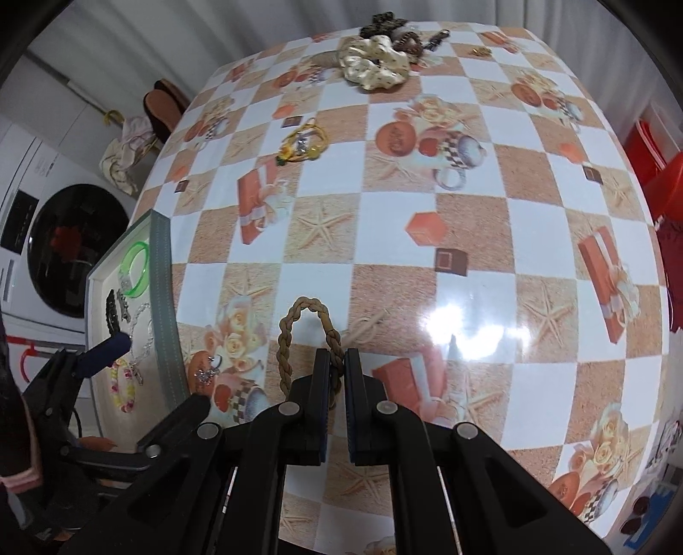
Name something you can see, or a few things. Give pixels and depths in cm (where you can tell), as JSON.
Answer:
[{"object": "yellow bracelet", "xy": [303, 142]}, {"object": "tray", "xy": [162, 273], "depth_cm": 25.4}, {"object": "silver chain", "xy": [142, 337]}, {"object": "cream scrunchie", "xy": [376, 61]}, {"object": "brown braided bracelet", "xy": [298, 337]}, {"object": "washing machine", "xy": [64, 243]}]

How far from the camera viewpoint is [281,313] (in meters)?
0.214

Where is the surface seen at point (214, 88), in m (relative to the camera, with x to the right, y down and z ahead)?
(-0.255, -0.427, 0.386)

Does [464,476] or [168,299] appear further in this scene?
[168,299]

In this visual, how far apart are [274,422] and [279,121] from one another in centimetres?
33.7

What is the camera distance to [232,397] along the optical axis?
21.0 centimetres

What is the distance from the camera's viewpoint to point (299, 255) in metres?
0.223

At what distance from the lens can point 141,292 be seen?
27.1cm

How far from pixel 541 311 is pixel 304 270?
7.67 inches

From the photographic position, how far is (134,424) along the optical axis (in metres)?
0.235

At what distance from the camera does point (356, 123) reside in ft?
0.797

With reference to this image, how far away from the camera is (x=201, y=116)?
0.355 meters

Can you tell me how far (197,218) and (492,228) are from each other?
31.1 cm

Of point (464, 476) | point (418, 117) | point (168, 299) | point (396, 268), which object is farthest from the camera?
point (168, 299)

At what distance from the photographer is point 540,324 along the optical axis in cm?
15.0

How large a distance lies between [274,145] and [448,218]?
21.3 cm

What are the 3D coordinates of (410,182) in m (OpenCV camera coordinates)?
(0.066, -0.094, 0.207)

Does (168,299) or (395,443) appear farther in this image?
(168,299)
